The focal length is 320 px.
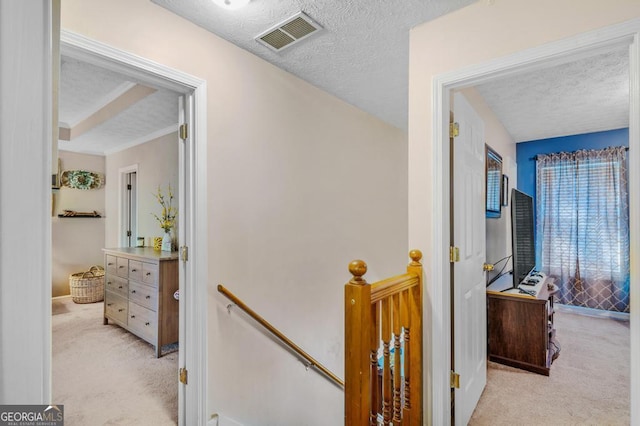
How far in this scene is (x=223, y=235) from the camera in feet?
6.79

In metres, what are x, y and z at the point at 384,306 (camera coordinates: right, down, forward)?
(0.30, 0.44, 1.48)

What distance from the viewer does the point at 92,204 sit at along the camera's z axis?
5574 millimetres

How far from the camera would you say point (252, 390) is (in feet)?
7.32

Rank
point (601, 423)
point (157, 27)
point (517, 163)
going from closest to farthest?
point (157, 27) < point (601, 423) < point (517, 163)

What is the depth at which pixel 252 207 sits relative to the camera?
7.49ft

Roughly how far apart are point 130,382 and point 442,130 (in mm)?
3118

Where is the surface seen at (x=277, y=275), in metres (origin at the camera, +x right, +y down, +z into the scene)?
(-0.33, 0.49, 2.49)

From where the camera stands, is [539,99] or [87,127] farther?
[87,127]

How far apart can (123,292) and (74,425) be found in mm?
1785

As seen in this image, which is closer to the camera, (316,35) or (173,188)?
(316,35)

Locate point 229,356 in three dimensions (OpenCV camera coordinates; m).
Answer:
(-0.60, 0.95, 2.09)

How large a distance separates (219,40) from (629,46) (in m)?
2.12

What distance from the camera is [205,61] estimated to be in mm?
1962

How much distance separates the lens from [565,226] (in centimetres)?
447

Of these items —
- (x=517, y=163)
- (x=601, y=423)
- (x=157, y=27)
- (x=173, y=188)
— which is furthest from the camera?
(x=517, y=163)

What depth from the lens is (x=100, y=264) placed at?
18.5 feet

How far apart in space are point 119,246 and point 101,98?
2.84 metres

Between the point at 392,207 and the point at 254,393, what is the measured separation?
108 inches

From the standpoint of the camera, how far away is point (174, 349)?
3387 millimetres

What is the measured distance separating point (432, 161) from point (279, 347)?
1.78 metres

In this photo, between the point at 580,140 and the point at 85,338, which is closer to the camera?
the point at 85,338

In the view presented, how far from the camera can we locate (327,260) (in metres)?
3.05
